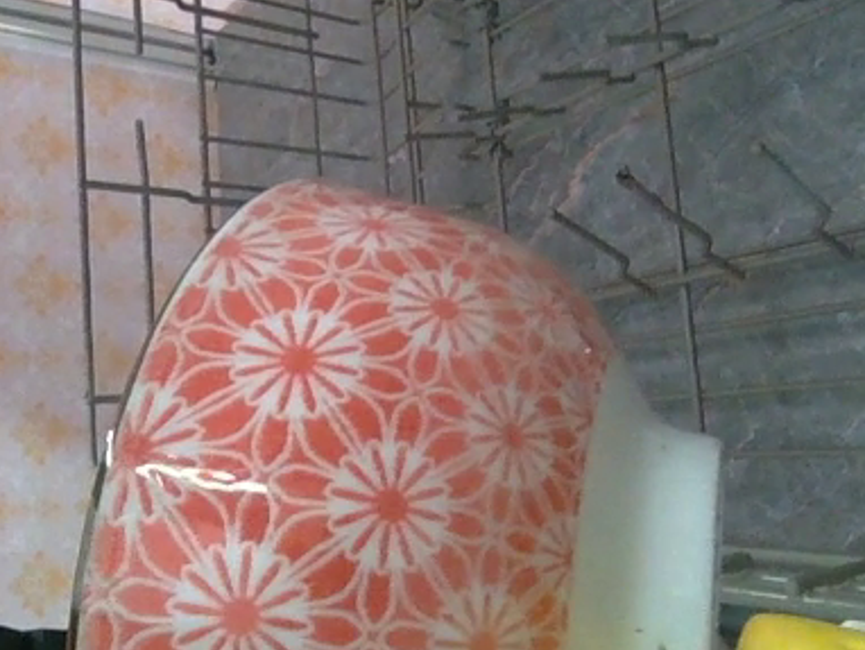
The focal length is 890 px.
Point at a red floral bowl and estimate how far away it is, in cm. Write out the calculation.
Position in the image: (327, 576)
Edge pixels: (91, 515), (572, 568)
Apparent size = √((572 − 91)² + (568 − 515)²) = 484 px
Real size ≈ 4.9 cm
Distance = focal length × real size ÷ apparent size = 890 × 4.9 ÷ 484 = 9.0 cm
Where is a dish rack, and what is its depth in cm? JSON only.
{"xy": [628, 28], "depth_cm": 46.6}
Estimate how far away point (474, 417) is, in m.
0.090
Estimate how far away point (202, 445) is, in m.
0.089
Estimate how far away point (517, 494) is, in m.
0.088
